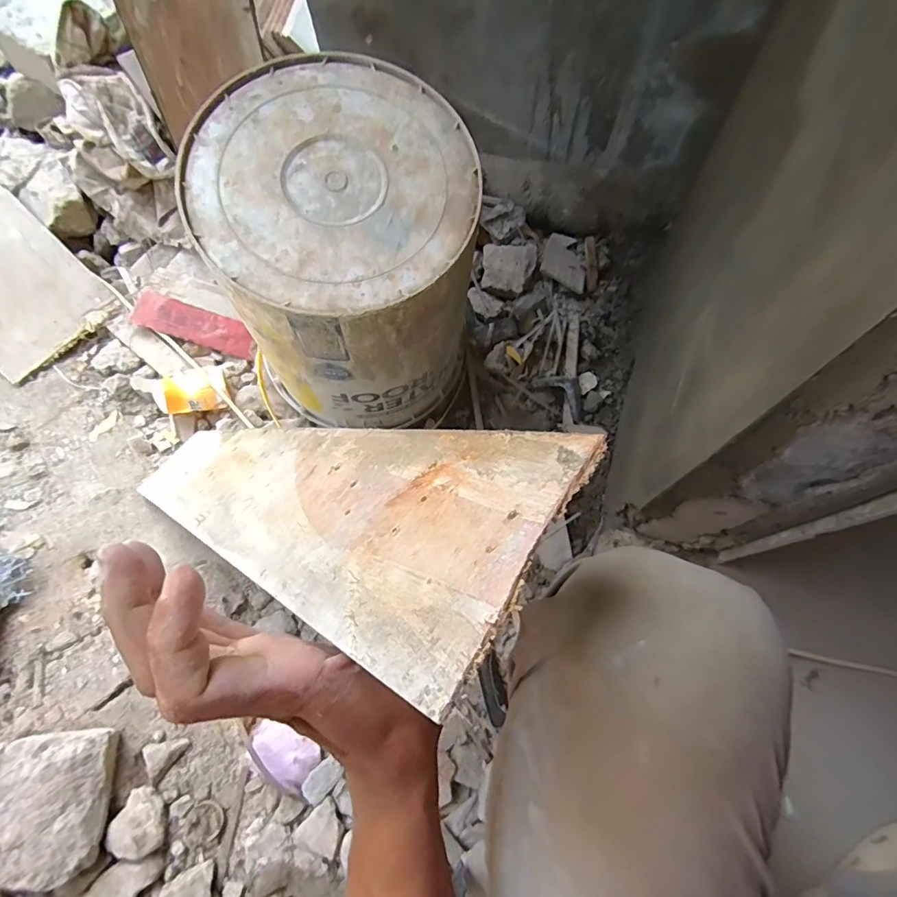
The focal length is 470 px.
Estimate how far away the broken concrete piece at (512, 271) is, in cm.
80.0
